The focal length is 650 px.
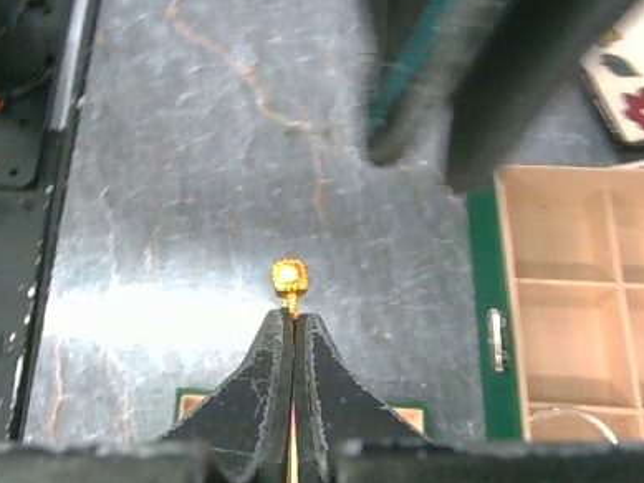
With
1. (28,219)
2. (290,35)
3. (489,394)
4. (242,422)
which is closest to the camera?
(242,422)

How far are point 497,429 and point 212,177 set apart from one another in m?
0.256

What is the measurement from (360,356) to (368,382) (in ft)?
0.059

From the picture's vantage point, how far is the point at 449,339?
1.438 feet

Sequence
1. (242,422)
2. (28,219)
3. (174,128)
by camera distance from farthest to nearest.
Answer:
(174,128) > (28,219) > (242,422)

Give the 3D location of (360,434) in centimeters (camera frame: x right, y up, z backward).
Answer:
(0.5, -2.4, -8.2)

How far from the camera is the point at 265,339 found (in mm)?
124

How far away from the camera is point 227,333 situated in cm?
42.9

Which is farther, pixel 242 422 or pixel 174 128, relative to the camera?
pixel 174 128

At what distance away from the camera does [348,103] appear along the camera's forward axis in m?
0.497

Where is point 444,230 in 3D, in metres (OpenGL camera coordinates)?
(0.087, 0.008, -0.466)

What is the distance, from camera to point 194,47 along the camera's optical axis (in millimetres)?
506

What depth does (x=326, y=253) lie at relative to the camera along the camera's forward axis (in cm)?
45.4

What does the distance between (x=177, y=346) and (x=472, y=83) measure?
1.069 ft

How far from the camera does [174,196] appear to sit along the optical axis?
0.461 metres

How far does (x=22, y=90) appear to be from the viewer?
18.13 inches

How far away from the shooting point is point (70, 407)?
40.6 cm

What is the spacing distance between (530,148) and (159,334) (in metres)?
0.304

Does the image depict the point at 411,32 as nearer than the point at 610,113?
Yes

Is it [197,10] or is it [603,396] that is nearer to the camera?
[603,396]

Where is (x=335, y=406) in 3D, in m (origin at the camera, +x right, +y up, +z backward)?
(0.002, -0.023, -0.092)

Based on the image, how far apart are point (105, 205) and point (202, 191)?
0.069m

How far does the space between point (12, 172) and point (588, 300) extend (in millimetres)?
408
